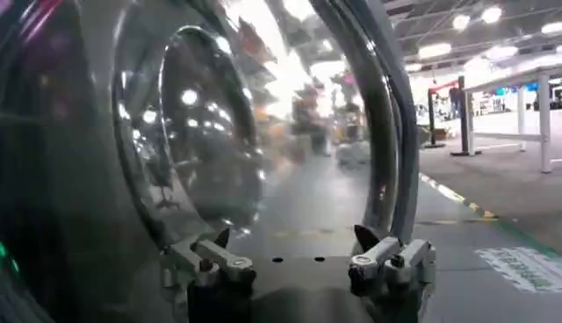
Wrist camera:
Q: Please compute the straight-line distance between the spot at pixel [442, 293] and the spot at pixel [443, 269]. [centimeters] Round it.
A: It comes to 15 centimeters.
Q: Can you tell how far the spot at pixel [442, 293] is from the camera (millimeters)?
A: It's about 892 millimeters away.
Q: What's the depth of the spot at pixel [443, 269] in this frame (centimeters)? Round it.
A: The depth is 102 centimeters.
